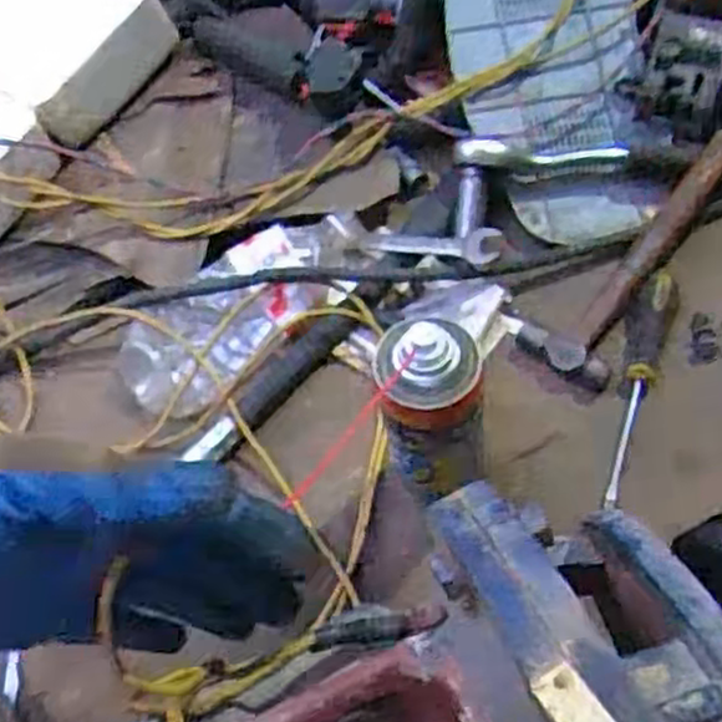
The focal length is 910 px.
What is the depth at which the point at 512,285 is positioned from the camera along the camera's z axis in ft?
2.386

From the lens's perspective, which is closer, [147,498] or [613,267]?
[147,498]

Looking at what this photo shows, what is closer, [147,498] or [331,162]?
[147,498]

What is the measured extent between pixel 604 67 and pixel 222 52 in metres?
0.336

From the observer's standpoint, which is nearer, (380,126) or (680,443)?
(680,443)

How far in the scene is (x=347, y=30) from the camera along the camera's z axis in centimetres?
82.2

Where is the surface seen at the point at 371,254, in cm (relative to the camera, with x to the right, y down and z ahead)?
(0.9, -8.6, 73.2)

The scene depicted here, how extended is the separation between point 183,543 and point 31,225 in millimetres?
517

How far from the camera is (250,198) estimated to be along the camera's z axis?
2.502 ft

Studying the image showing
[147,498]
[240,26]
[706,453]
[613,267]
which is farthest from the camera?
[240,26]

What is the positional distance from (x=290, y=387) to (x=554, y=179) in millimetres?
272

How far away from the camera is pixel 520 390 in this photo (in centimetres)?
66.9

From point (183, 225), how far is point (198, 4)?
23.5 centimetres

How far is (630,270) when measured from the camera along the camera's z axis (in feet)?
2.245

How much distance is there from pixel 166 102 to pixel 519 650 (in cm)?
64.7

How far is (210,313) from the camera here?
0.728 m

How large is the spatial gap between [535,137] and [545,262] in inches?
4.49

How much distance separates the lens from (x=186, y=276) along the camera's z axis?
74.8 centimetres

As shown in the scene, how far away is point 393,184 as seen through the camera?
0.770 metres

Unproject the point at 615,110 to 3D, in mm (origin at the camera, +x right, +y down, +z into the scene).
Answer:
(212, -209, 747)

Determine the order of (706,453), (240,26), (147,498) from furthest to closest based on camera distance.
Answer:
(240,26) > (706,453) > (147,498)

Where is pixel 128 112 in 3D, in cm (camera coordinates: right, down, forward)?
(-20.9, -22.4, 82.4)

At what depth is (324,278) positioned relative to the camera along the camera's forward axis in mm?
713
